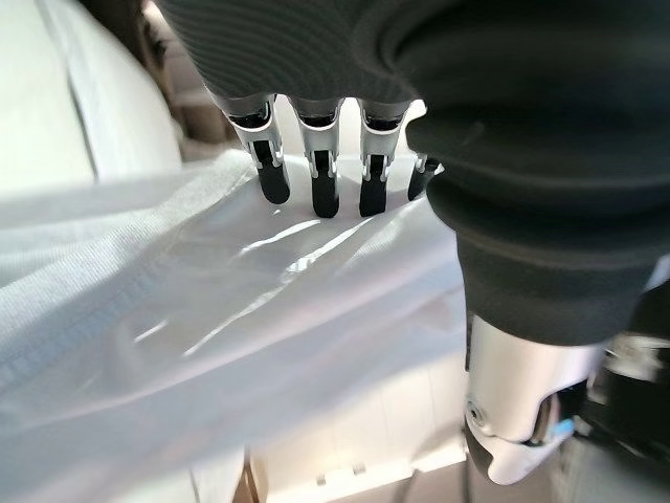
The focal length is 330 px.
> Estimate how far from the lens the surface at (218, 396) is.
5.8 inches
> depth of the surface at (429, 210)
5.5 inches
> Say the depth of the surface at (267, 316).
5.5 inches
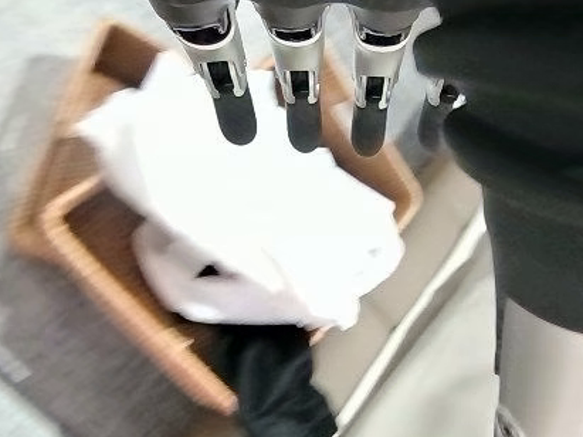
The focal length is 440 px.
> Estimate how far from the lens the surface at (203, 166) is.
15.7 inches
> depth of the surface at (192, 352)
19.4 inches
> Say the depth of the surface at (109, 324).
23.4 inches
